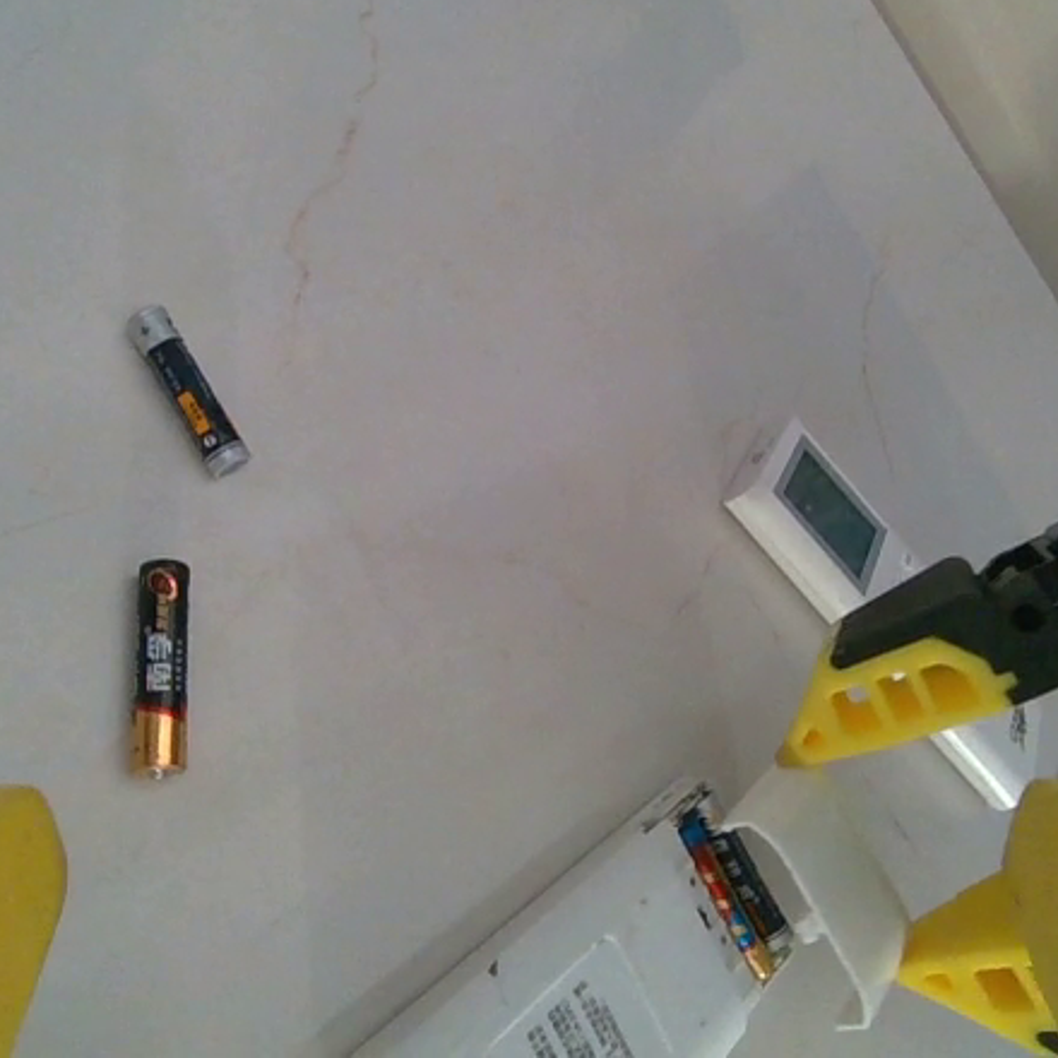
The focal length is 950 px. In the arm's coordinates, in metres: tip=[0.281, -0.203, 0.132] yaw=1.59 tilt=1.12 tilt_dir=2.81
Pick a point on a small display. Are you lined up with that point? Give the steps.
Small display: at (828, 518)
Where the gripper would land if lowered vertically: (173, 941)
Gap right in the image ≈ 0.196 m
Gap up in the image ≈ 0.144 m
Image right, in the arm's axes = (cos(yaw), sin(yaw)) = (cos(1.59), sin(1.59)) = (-0.019, 1.000)
Image up, in the arm's axes = (-sin(yaw), cos(yaw)) = (-1.000, -0.019)
Move = gap right * image right + gap up * image up = 0.196 * (-0.019, 1.000) + 0.144 * (-1.000, -0.019) = (-0.148, 0.193) m
Goal = tip + move = (0.281, -0.203) + (-0.148, 0.193) = (0.133, -0.010) m
Length of the move = sqrt((-0.148)^2 + 0.193^2) = 0.243 m
Lined up (within 0.02 m)? 0.243 >= 0.02, so no
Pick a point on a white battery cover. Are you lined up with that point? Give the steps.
White battery cover: at (821, 864)
Where the gripper would land if lowered vertically: (173, 941)
Gap right in the image ≈ 0.130 m
Gap up in the image ≈ 0.019 m
Image right, in the arm's axes = (cos(yaw), sin(yaw)) = (cos(1.59), sin(1.59)) = (-0.019, 1.000)
Image up, in the arm's axes = (-sin(yaw), cos(yaw)) = (-1.000, -0.019)
Move = gap right * image right + gap up * image up = 0.130 * (-0.019, 1.000) + 0.019 * (-1.000, -0.019) = (-0.021, 0.130) m
Goal = tip + move = (0.281, -0.203) + (-0.021, 0.130) = (0.260, -0.073) m
Length of the move = sqrt((-0.021)^2 + 0.130^2) = 0.132 m
Lined up (within 0.02 m)? 0.132 >= 0.02, so no
